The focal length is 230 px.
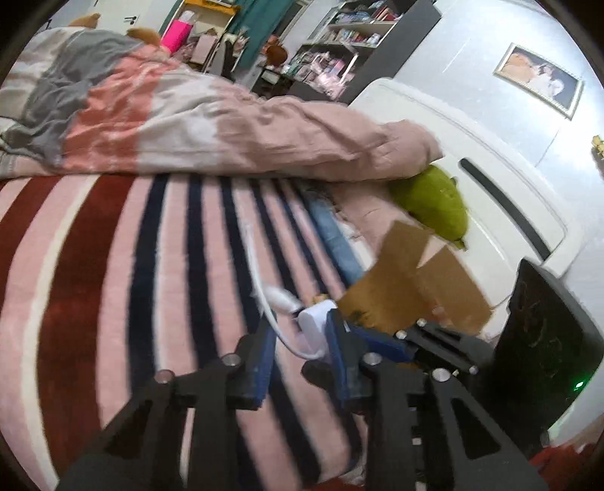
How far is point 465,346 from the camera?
0.428 ft

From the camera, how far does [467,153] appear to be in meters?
0.71

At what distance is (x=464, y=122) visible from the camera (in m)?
0.71

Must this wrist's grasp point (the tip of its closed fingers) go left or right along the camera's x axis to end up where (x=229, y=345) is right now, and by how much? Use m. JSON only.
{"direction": "left", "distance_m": 0.079}

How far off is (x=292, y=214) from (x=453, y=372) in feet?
1.44

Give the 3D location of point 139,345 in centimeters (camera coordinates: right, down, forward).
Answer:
(-15.8, 8.7, 17.3)

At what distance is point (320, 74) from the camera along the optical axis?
1250 mm

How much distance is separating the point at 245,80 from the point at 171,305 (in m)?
2.82

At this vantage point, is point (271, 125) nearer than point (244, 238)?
No

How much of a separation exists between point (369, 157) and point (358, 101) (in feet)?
3.24

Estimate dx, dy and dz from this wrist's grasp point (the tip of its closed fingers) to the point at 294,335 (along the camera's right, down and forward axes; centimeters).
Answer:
(-0.9, 6.9, 16.0)

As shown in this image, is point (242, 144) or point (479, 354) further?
point (242, 144)

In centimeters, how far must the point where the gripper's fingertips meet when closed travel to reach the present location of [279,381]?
14.7

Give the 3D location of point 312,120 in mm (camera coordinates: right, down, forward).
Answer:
(27, -329, 496)

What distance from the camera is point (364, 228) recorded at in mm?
589

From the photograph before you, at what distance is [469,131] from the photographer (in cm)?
69.6

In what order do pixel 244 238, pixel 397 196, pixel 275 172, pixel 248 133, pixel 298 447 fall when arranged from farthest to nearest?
pixel 397 196
pixel 275 172
pixel 248 133
pixel 244 238
pixel 298 447

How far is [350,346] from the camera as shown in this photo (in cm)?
9.2

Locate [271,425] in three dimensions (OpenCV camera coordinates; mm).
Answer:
(-31, 172, 187)

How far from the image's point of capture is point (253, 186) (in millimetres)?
507

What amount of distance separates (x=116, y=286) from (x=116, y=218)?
0.12 meters

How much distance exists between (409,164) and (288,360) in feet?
2.06

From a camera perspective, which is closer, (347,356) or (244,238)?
(347,356)

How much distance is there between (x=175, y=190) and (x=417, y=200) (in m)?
0.69

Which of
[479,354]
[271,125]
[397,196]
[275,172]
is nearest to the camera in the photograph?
[479,354]

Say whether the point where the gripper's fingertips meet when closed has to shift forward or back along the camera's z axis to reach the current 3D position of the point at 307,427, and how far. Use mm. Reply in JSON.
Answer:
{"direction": "forward", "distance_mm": 71}

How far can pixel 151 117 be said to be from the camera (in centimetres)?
29.8
